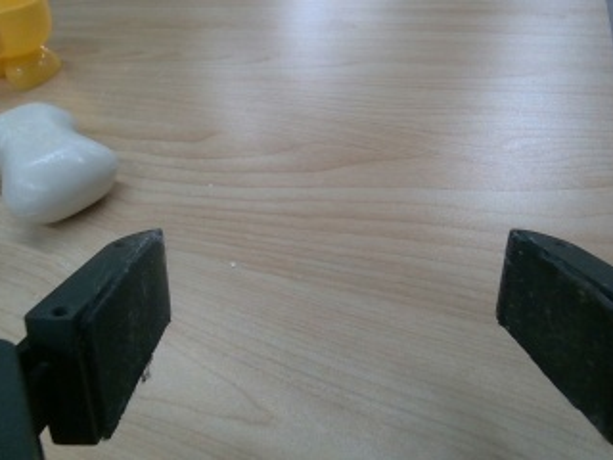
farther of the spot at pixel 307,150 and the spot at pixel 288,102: the spot at pixel 288,102
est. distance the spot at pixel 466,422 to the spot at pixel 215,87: 246 millimetres
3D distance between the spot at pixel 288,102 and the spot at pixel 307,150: 54 millimetres
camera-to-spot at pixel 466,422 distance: 112 millimetres
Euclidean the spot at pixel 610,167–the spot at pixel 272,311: 149 millimetres
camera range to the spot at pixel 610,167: 172 millimetres
